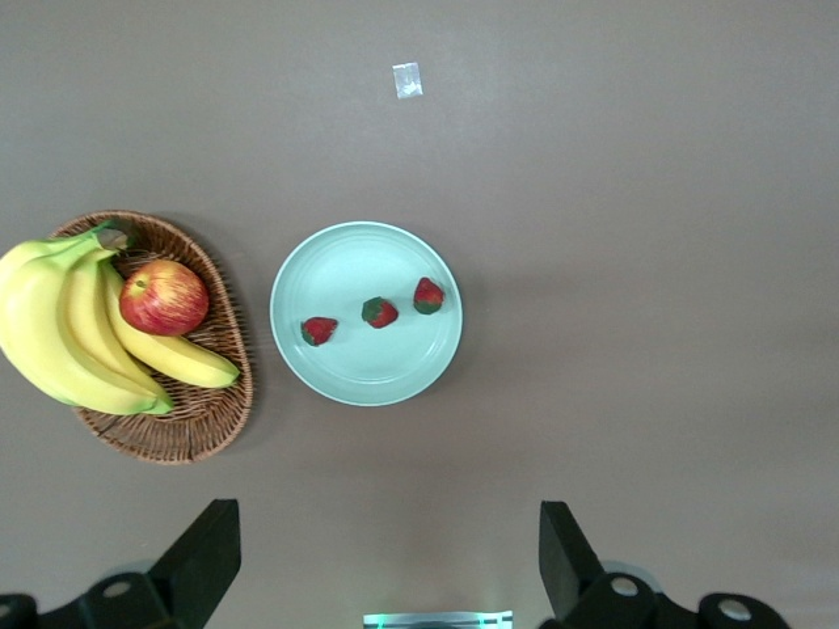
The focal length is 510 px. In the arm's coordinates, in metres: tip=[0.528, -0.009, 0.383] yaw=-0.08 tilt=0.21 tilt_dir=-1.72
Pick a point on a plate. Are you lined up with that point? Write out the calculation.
Plate: pixel (354, 264)
Spot straight below the gripper: (418, 271)
Error right in the image ≈ -0.067 m
Error up in the image ≈ 0.009 m
Image right, in the arm's axes = (cos(yaw), sin(yaw)) = (cos(-0.08), sin(-0.08)) = (0.997, -0.080)
Image up, in the arm's axes = (-sin(yaw), cos(yaw)) = (0.080, 0.997)
Move = error right * image right + error up * image up = -0.067 * (0.997, -0.080) + 0.009 * (0.080, 0.997) = (-0.066, 0.014) m
Target = tip + move = (0.528, -0.009) + (-0.066, 0.014) = (0.462, 0.005) m
Length of the move = sqrt((-0.066)^2 + 0.014^2) = 0.067 m
Lined up (within 0.02 m)? 0.067 >= 0.02, so no
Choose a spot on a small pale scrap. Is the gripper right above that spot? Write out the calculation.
Small pale scrap: pixel (408, 81)
Spot straight below the gripper: (418, 271)
Error right in the image ≈ -0.006 m
Error up in the image ≈ 0.184 m
Image right, in the arm's axes = (cos(yaw), sin(yaw)) = (cos(-0.08), sin(-0.08)) = (0.997, -0.080)
Image up, in the arm's axes = (-sin(yaw), cos(yaw)) = (0.080, 0.997)
Move = error right * image right + error up * image up = -0.006 * (0.997, -0.080) + 0.184 * (0.080, 0.997) = (0.009, 0.184) m
Target = tip + move = (0.528, -0.009) + (0.009, 0.184) = (0.537, 0.175) m
Length of the move = sqrt(0.009^2 + 0.184^2) = 0.184 m
Lined up (within 0.02 m)? 0.184 >= 0.02, so no
